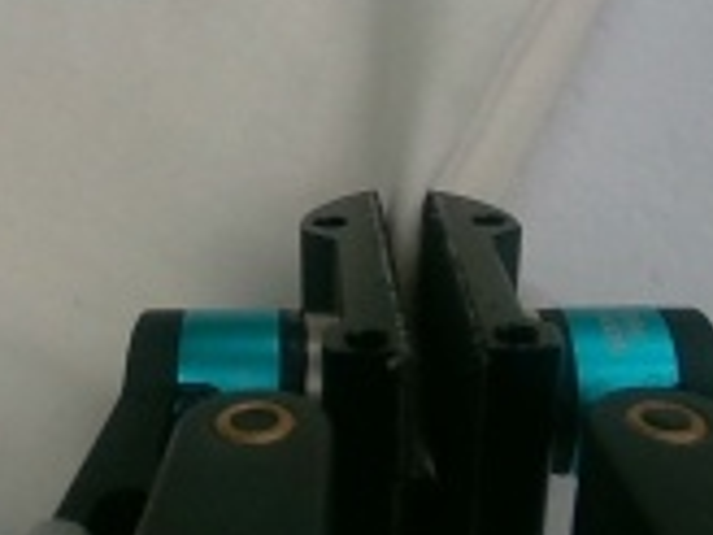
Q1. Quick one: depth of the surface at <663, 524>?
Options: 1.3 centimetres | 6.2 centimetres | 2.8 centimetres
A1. 6.2 centimetres

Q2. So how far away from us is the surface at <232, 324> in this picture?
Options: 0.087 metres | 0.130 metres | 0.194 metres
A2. 0.087 metres

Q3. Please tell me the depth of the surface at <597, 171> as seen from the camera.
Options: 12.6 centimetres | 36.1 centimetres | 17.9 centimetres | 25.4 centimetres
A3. 12.6 centimetres

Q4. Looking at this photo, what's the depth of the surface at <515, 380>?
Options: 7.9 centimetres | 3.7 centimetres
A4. 7.9 centimetres

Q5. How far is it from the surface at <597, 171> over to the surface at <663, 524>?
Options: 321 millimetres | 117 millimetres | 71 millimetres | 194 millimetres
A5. 71 millimetres

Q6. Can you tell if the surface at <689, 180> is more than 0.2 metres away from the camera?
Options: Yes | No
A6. No

